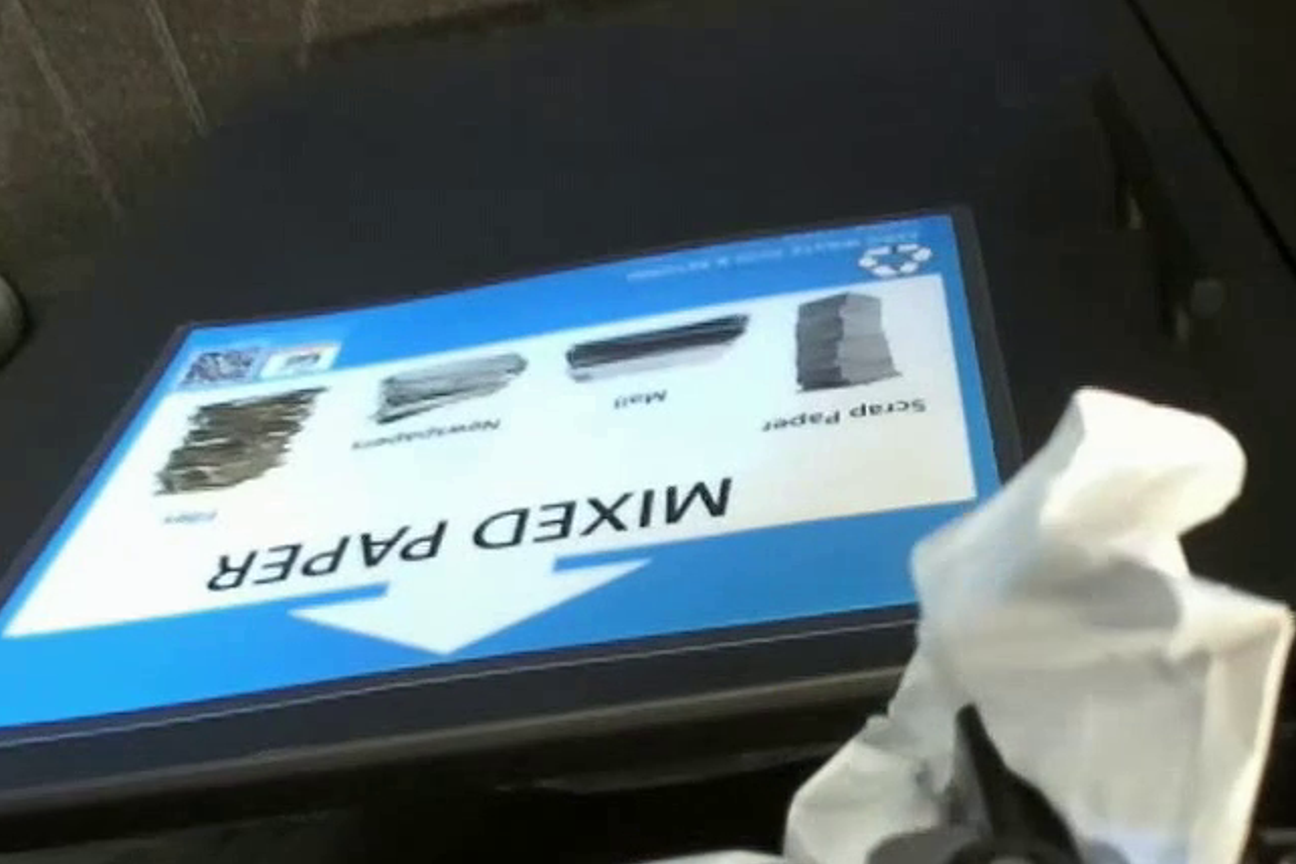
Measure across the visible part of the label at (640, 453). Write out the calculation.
Real size ≈ 27.4 cm
Edges: (47, 538), (988, 404)
Size in the image = √((988 − 47)² + (538 − 404)²) = 950 px
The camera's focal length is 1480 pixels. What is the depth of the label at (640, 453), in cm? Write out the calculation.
Depth = focal length × real size / size in the image = 1480 × 27.4 / 950 = 42.7 cm
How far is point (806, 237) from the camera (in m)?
0.51
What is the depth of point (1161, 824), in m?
0.14
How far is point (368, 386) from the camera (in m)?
0.47
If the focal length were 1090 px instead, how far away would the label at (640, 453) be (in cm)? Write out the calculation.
Depth = focal length × real size / size in the image = 1090 × 27.4 / 950 = 31.4 cm
